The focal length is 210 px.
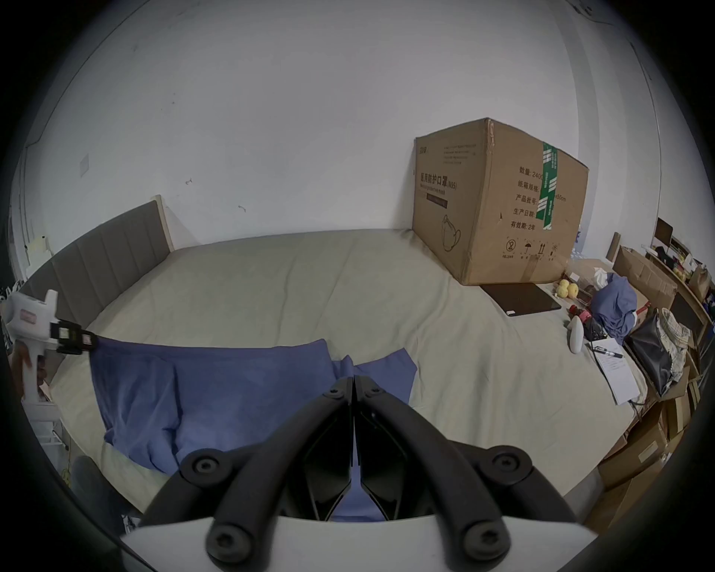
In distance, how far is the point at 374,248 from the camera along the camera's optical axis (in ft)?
2.757

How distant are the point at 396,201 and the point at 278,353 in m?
0.939

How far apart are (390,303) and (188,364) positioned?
0.489 metres

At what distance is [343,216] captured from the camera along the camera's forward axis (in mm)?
1056

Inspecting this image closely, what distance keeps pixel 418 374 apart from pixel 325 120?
3.518ft

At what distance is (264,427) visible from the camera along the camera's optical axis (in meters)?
0.251

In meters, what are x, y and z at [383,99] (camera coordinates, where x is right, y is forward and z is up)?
(0.124, 0.750, 0.891)

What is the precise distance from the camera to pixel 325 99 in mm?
736

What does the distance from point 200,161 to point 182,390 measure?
1.136 metres

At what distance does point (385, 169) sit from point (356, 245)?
0.443 metres

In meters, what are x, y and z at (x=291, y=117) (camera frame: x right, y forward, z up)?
(-0.314, 0.765, 0.805)

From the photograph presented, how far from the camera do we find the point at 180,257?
0.871 metres

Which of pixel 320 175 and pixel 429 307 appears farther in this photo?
pixel 320 175

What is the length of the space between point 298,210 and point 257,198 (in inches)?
9.12

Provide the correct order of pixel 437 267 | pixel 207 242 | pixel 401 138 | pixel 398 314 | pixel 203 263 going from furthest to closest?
pixel 207 242 > pixel 401 138 > pixel 203 263 > pixel 437 267 > pixel 398 314

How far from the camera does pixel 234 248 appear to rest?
0.898 metres

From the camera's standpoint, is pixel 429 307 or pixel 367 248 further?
pixel 367 248

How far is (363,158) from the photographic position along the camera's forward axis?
2.987ft

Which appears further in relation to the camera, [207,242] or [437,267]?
[207,242]

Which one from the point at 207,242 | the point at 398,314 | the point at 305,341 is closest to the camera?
the point at 305,341

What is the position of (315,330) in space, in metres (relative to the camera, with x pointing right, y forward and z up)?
(-0.090, 0.441, -0.094)

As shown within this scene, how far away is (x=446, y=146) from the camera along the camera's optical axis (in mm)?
592

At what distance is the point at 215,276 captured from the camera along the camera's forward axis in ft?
2.176
